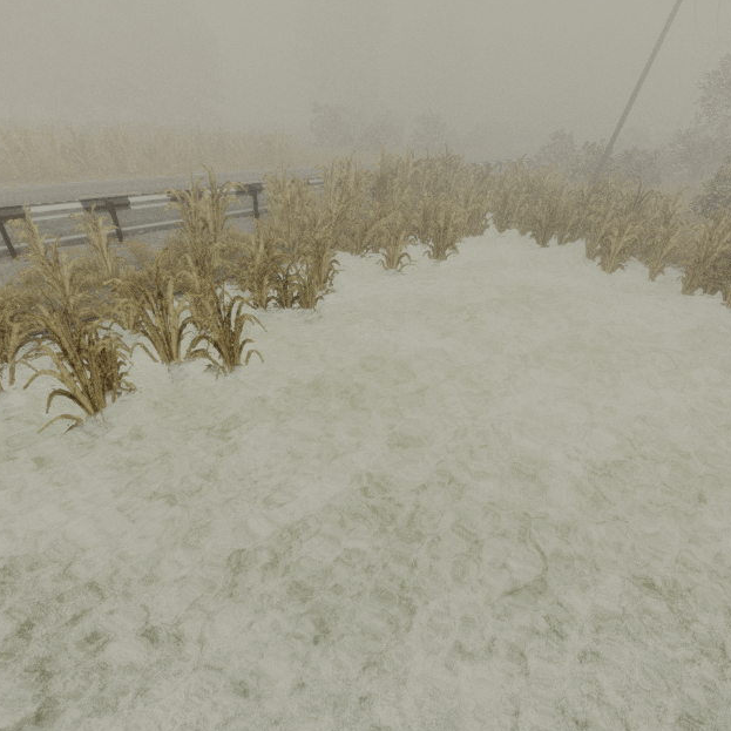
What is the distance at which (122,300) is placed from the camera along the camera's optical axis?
15.5ft

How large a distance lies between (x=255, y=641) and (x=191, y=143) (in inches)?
909

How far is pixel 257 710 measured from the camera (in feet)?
8.89

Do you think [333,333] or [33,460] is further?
[333,333]

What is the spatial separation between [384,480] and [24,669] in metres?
3.45

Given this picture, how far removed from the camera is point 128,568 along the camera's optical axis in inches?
137

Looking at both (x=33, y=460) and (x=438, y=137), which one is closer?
(x=33, y=460)

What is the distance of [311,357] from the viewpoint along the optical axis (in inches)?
265

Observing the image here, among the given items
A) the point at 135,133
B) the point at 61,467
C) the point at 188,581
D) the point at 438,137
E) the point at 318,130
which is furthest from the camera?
the point at 438,137

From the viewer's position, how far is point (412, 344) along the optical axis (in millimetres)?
7372

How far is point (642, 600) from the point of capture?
357cm

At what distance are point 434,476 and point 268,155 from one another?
23.8 meters

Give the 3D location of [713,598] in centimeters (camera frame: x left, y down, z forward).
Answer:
(-336, 225, 363)

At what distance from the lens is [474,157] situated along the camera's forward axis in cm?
3500

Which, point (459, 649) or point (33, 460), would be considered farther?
point (33, 460)

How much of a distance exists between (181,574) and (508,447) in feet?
13.6

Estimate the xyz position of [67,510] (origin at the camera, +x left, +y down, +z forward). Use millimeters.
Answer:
(3155, 1542, 3919)

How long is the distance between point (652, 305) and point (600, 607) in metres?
8.27

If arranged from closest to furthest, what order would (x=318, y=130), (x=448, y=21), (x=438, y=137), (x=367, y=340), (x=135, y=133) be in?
1. (x=367, y=340)
2. (x=135, y=133)
3. (x=318, y=130)
4. (x=438, y=137)
5. (x=448, y=21)

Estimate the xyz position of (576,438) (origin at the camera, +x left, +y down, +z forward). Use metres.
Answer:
(-3.03, 1.05, 5.42)

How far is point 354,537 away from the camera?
3.89 m

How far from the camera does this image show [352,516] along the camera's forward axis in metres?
4.10
